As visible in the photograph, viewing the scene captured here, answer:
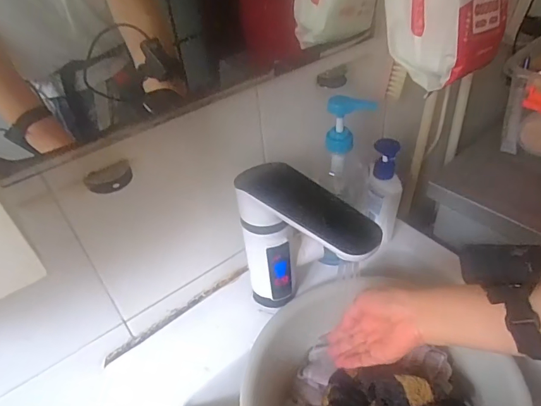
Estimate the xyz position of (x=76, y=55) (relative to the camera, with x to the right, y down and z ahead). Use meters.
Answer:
(-0.380, -0.288, 0.889)

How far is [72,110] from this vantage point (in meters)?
0.962

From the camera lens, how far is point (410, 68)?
1.757 feet

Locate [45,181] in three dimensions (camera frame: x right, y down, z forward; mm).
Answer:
(-210, -18, 415)

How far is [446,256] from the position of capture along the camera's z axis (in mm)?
669

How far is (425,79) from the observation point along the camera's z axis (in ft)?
1.715

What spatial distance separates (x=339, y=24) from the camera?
63.5cm

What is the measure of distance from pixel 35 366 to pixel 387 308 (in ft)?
1.390

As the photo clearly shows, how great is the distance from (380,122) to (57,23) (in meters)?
0.624

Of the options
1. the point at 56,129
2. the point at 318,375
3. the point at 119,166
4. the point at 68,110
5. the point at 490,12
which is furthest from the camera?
the point at 68,110

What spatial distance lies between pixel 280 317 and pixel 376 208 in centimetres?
22.8

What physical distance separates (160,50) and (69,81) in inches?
10.60

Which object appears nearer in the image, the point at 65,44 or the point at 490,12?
the point at 490,12

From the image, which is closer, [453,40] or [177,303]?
[453,40]

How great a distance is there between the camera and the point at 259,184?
48.1cm

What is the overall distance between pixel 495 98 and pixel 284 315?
2.193 feet

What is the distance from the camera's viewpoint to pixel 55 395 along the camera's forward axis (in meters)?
0.562

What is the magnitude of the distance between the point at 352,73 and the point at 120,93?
0.550 metres

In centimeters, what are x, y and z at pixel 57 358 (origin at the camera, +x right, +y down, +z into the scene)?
(-26.1, 19.3, 52.9)

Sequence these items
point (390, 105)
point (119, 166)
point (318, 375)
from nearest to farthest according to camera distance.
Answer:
1. point (119, 166)
2. point (318, 375)
3. point (390, 105)

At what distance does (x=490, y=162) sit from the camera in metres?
0.723

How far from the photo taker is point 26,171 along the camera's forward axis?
0.398m

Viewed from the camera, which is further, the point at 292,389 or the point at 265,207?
the point at 292,389
